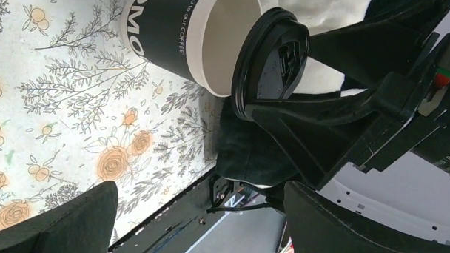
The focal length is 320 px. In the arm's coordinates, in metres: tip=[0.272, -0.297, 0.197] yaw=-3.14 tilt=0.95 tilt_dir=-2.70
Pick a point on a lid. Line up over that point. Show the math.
Lid: at (275, 47)
Where the gripper would land: (21, 94)
Error right in the picture ≈ 0.118 m
Error up in the picture ≈ 0.038 m
Picture right, in the arm's axes = (cos(yaw), sin(yaw)) = (cos(-3.14), sin(-3.14)) = (-1.000, -0.002)
Picture up, in the arm's axes = (-sin(yaw), cos(yaw)) = (0.002, -1.000)
Move = error right · picture right + error up · picture up = 0.118 · (-1.000, -0.002) + 0.038 · (0.002, -1.000) = (-0.118, -0.038) m
New position = tip + move = (0.272, -0.297) + (-0.118, -0.038) = (0.154, -0.335) m
Length of the move = √((-0.118)² + (-0.038)²) = 0.124 m
Lined up already (within 0.02 m)? 0.124 ≥ 0.02, so no
